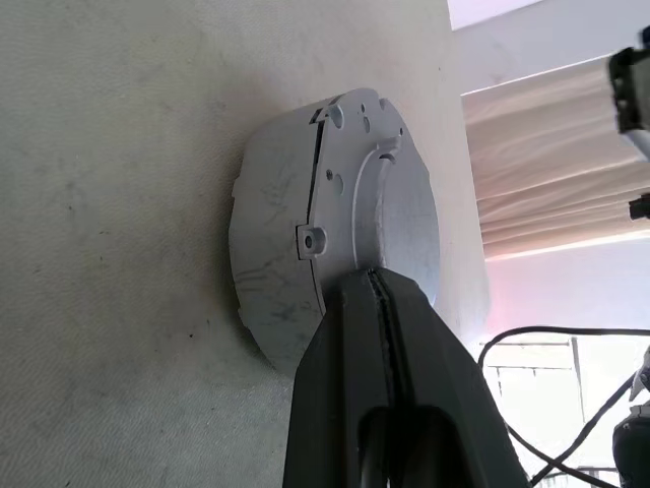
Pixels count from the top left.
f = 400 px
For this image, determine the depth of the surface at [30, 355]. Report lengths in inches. roughly 2.9 in
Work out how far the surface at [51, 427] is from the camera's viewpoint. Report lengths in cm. roughly 7.4 cm
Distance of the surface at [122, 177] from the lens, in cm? roughly 9.3 cm
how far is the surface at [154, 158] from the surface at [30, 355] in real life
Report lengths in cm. roughly 5.2 cm
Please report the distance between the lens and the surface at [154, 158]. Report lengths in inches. roughly 4.0 in
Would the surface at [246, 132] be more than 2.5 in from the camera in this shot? yes
